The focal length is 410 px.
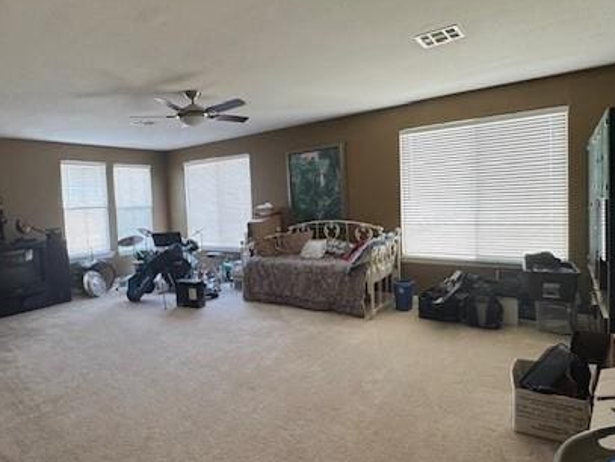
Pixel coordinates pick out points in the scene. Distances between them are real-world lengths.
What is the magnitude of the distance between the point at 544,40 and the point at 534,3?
0.81 m

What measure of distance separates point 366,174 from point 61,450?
15.4 feet

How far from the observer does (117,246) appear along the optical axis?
7.10 metres

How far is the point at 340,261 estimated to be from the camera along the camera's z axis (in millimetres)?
5241

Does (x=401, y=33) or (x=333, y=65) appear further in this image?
(x=333, y=65)

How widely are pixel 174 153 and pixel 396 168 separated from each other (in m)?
4.46

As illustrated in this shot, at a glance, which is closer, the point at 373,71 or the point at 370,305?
the point at 373,71

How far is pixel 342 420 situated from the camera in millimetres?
2714

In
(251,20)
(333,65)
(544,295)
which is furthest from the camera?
(544,295)

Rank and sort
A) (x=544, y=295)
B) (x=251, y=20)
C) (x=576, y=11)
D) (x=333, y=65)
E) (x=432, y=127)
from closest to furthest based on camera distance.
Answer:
(x=251, y=20) < (x=576, y=11) < (x=333, y=65) < (x=544, y=295) < (x=432, y=127)

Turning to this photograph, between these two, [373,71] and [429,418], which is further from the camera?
[373,71]

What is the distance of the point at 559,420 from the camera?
8.48ft

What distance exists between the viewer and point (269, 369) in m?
3.46

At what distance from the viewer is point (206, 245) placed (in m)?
7.73

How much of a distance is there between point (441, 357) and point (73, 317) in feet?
14.3

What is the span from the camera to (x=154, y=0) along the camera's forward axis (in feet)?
6.81

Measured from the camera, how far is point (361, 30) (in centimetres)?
281

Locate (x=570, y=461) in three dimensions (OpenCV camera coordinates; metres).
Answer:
(0.82, 0.74, 1.49)

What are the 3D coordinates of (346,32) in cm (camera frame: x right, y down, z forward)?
(24, -134, 280)

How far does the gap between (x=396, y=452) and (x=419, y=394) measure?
2.43ft

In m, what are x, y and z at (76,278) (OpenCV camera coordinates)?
(-3.87, 0.79, 6.26)

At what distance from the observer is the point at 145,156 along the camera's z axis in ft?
24.8

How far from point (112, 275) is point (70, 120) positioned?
3.05 meters
